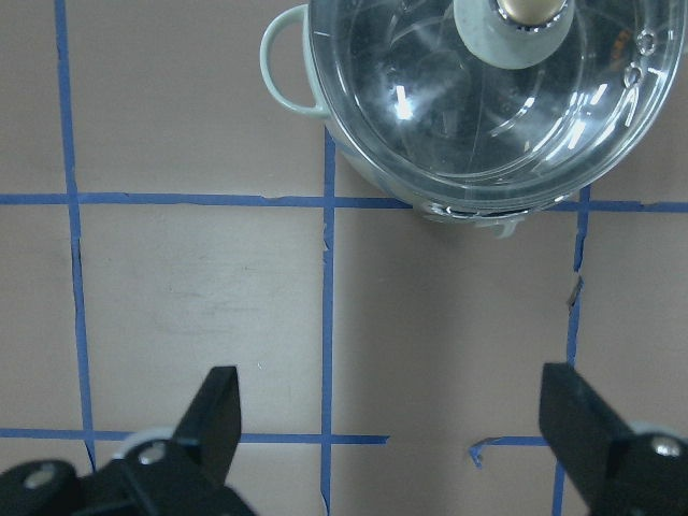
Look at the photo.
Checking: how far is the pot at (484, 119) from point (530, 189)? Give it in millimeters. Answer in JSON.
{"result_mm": 93}
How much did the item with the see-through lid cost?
The photo doesn't show its price, so I can't tell.
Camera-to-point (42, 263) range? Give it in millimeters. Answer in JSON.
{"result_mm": 472}
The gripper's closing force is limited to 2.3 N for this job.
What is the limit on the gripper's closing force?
2.3 N
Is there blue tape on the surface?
Yes, blue tape lines run across it.
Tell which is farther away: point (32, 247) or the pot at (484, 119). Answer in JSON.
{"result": "point (32, 247)"}
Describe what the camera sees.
A pale, rounded container with a clear lid and a loop handle sits at the top of a beige surface marked with a grid of blue tape. Two dark gripper fingers reach in from the bottom corners. Some of the tape is torn, leaving a gap in one of the lines.
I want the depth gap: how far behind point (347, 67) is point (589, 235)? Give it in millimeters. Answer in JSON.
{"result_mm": 128}
